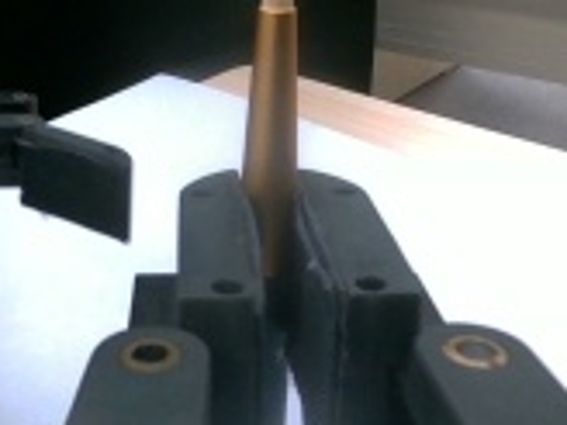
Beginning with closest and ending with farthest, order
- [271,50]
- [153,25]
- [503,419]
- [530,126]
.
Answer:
[503,419]
[271,50]
[153,25]
[530,126]

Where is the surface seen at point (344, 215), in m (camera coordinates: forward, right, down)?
(0.095, 0.007, 0.000)

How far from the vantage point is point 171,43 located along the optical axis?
66.91 inches

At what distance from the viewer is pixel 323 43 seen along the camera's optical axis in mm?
1469

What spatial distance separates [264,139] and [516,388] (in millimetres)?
46

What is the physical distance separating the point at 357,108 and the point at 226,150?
14.2 centimetres

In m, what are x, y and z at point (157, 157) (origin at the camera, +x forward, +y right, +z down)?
(0.539, -0.092, -0.040)

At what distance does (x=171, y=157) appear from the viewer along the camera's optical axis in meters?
0.537

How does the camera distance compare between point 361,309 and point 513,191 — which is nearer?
point 361,309

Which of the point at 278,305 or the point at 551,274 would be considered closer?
the point at 278,305

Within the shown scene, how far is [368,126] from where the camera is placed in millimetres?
602

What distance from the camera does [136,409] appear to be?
0.200 feet

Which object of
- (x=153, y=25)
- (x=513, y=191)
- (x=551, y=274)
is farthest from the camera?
(x=153, y=25)

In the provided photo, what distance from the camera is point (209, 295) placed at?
7.7 centimetres

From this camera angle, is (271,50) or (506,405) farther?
(271,50)

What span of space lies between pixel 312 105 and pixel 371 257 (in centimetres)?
57.2

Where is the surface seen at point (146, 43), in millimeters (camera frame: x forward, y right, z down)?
(1665, -311, -383)

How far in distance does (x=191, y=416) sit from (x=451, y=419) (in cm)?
2.2

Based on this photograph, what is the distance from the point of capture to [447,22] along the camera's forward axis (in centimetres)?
179.9

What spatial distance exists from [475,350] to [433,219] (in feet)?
1.214

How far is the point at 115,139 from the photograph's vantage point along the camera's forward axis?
0.573 meters

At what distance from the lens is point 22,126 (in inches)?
8.16

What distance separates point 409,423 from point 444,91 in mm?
2155
